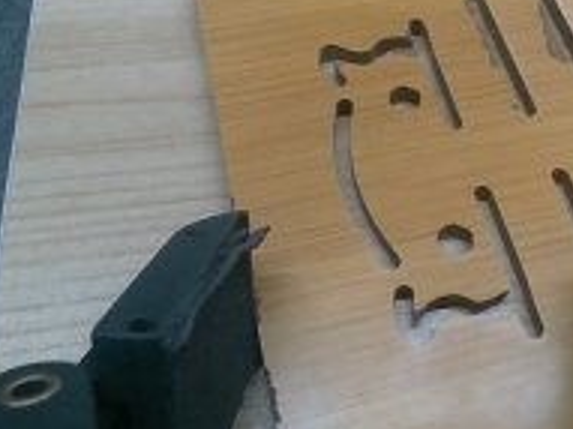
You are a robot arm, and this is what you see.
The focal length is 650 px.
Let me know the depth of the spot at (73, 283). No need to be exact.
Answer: Looks like 117 millimeters.
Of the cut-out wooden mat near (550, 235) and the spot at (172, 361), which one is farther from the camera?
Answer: The cut-out wooden mat near (550, 235) is deeper.
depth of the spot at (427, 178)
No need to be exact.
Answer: The spot at (427, 178) sits about 118 millimeters away.
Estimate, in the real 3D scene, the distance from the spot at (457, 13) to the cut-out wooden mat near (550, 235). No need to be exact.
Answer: approx 62 millimeters
